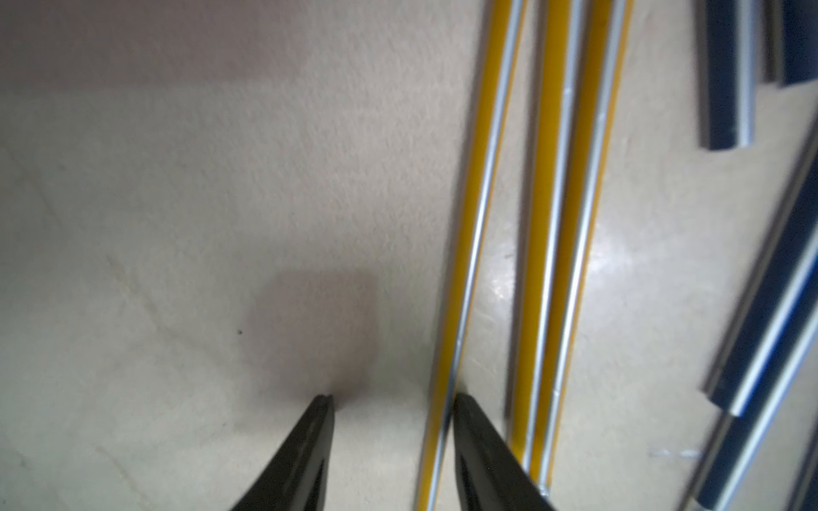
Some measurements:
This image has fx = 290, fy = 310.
hand-cam up/down offset from the tool axis to the outermost yellow pencil near (469, 222):
0.060 meters up.
sideways move to the outermost yellow pencil near (469, 222):
0.018 meters right.
